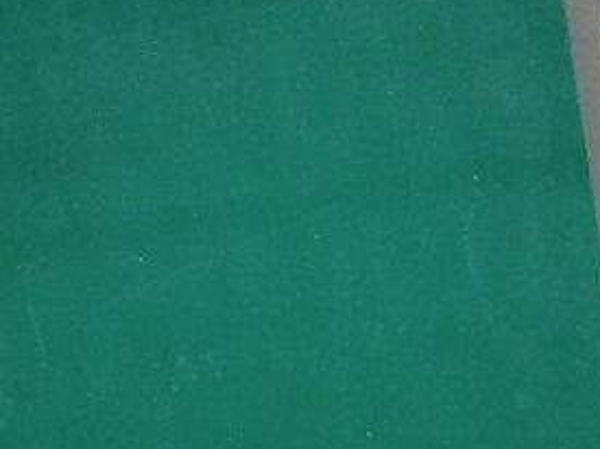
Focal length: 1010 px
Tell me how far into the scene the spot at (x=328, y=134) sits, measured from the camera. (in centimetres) Approximately 20.3 cm.
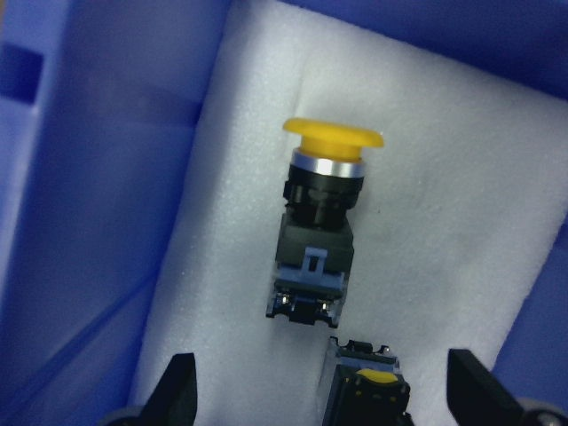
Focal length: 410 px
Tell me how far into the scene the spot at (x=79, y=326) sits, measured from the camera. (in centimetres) Approximately 13.0 cm.
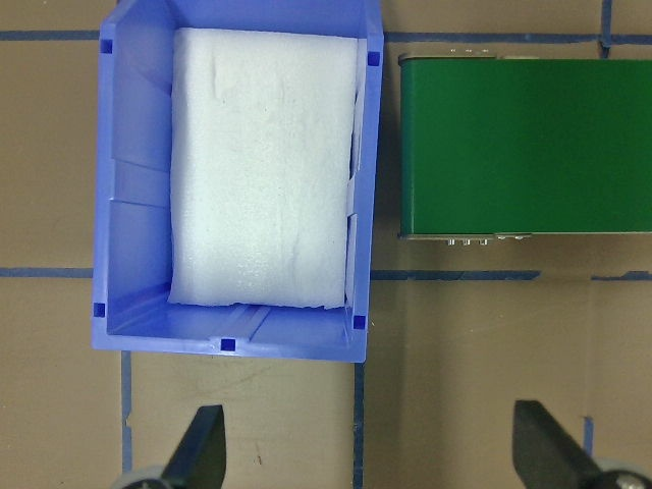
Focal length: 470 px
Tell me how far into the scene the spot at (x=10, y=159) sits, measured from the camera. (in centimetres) Approximately 47.4 cm.
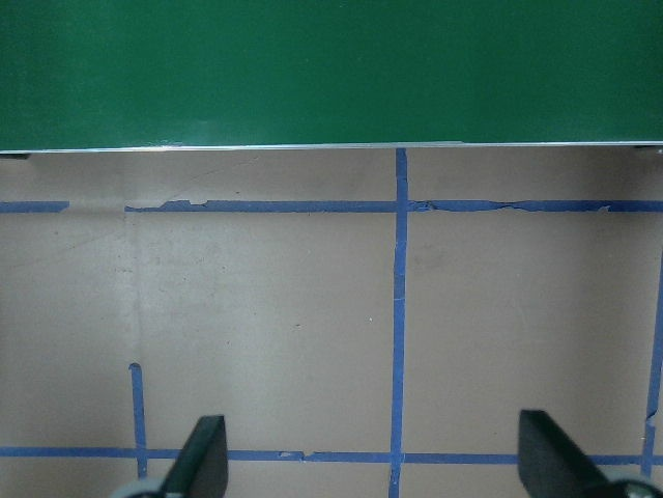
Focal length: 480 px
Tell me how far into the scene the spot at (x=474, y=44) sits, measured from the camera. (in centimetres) Approximately 34.1 cm.
